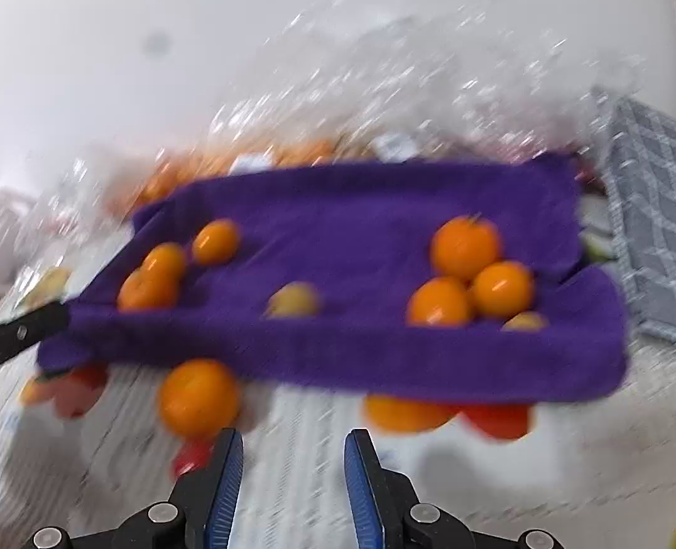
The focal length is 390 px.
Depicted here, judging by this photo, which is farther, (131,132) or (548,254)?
(131,132)

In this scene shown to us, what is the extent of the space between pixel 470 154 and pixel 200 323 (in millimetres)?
286

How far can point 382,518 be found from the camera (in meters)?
0.071

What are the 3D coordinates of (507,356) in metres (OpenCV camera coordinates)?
(0.074, 0.032, 0.152)

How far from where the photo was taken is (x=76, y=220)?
0.369m

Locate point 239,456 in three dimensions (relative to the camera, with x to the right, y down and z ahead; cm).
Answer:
(-2.8, 5.2, 9.9)

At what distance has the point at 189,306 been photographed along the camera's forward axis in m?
0.251

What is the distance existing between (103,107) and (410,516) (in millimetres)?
627

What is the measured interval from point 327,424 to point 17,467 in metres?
0.199

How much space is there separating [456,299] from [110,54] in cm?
56.4

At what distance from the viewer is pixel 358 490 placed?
0.289ft

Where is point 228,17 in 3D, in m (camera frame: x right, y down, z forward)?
(-0.124, -0.339, 0.405)

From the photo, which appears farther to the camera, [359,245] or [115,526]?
[359,245]

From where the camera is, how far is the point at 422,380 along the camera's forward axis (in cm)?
16.6

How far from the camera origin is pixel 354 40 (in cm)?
40.2

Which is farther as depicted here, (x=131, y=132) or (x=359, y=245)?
(x=131, y=132)

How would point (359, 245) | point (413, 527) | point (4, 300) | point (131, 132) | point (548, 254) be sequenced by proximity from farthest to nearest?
point (131, 132) > point (4, 300) > point (359, 245) > point (548, 254) > point (413, 527)

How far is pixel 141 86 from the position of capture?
457mm

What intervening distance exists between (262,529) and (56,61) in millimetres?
674

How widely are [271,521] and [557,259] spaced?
212 mm

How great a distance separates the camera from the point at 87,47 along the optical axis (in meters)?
0.414

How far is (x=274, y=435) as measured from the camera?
168 millimetres

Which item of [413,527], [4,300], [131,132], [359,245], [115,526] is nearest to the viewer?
[413,527]
